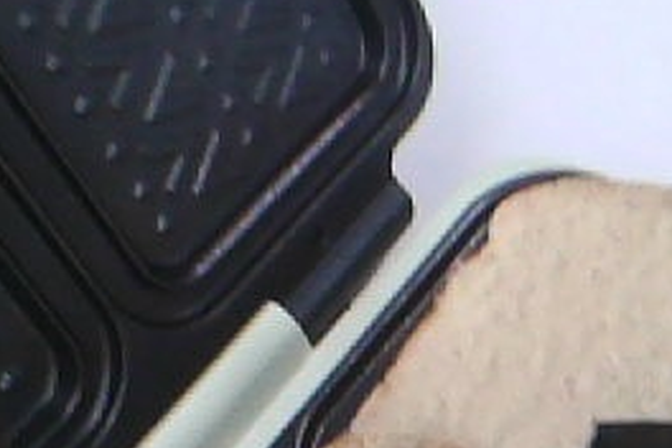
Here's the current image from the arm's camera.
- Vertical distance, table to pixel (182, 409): 76 mm
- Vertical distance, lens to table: 324 mm
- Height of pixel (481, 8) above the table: 0 mm
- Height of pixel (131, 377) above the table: 93 mm
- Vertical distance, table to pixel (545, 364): 74 mm
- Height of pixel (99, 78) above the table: 157 mm
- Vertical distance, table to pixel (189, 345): 86 mm
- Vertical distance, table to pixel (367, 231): 68 mm
